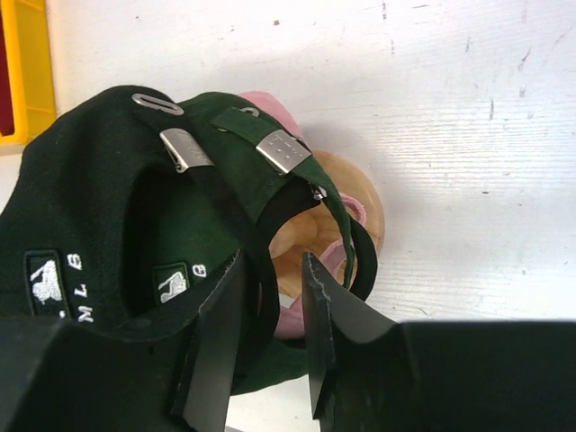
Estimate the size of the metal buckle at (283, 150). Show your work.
True span ≈ 2.1 cm
Edges: (268, 135), (297, 165)
Apparent span = √((297 - 268)² + (165 - 135)²) = 42 px
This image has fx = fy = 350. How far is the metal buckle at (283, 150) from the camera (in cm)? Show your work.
Depth = focal length · true span / apparent span = 350 · 2.1 / 42 = 17.5 cm
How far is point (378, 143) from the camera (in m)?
0.336
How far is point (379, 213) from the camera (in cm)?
33.2
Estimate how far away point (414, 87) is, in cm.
31.7
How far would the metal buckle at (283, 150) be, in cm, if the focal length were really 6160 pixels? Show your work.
Depth = focal length · true span / apparent span = 6160 · 2.1 / 42 = 308.0 cm
